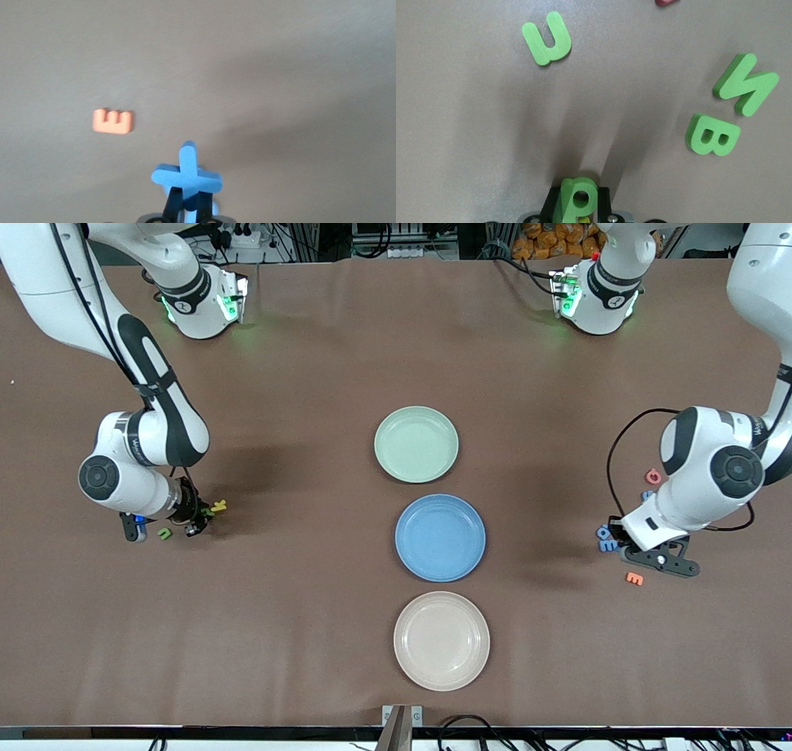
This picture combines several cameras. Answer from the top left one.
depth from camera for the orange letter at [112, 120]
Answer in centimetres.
24.9 centimetres

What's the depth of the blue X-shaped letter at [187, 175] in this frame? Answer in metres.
0.149 metres

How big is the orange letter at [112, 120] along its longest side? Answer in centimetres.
3.6 centimetres

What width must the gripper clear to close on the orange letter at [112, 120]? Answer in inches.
0.8 inches

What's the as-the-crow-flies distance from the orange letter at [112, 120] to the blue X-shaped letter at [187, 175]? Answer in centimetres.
12.7 centimetres

